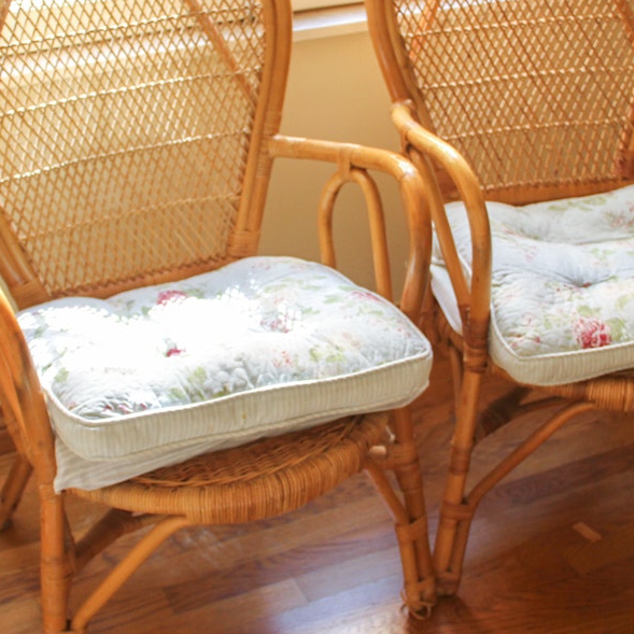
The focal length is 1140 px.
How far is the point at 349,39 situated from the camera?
2011mm

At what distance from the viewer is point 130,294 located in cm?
163

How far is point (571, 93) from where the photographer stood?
6.34 ft

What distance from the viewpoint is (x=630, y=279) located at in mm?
1631

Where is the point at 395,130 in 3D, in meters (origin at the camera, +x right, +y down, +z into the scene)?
(0.15, -0.35, 2.14)

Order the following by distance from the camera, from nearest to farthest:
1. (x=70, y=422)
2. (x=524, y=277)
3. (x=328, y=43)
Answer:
(x=70, y=422) < (x=524, y=277) < (x=328, y=43)

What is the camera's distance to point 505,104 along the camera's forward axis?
190 centimetres

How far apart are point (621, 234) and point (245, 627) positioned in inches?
33.3

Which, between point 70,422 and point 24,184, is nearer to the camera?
point 70,422

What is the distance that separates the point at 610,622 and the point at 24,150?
3.56ft

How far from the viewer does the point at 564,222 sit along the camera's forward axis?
1822 mm

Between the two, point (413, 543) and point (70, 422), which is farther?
point (413, 543)

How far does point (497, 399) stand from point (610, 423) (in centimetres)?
42

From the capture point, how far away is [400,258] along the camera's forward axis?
7.46ft

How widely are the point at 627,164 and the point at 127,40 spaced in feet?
2.93

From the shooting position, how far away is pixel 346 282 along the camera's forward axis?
1594mm

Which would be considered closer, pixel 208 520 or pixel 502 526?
pixel 208 520

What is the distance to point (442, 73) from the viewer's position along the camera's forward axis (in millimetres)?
1827

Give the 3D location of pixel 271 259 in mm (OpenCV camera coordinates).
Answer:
(-67, -84, 1681)

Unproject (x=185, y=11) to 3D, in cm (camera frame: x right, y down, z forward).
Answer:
(-19, -45, 167)

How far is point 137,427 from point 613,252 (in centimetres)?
82

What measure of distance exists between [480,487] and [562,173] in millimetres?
622

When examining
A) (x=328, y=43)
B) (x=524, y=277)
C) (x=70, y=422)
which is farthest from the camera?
(x=328, y=43)
